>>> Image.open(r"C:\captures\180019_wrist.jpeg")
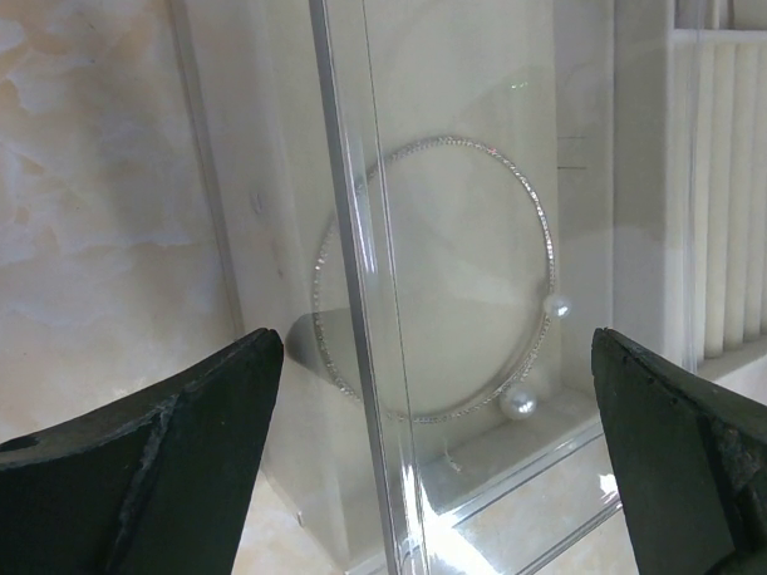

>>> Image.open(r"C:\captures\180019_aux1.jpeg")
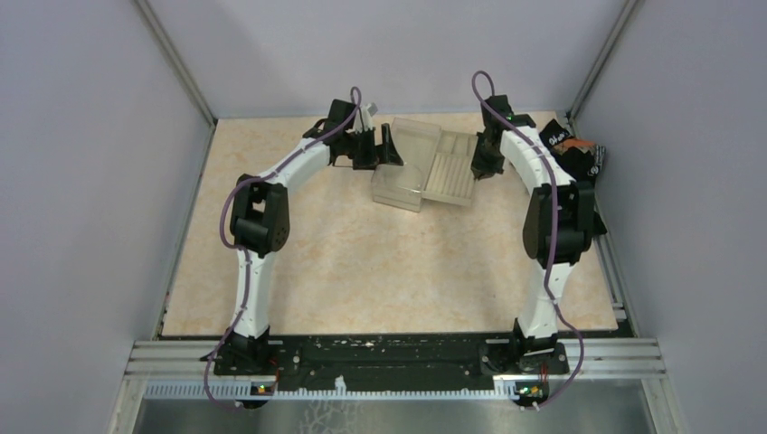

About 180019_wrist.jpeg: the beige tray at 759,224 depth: 25.5 centimetres
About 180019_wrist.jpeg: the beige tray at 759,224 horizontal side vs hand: right
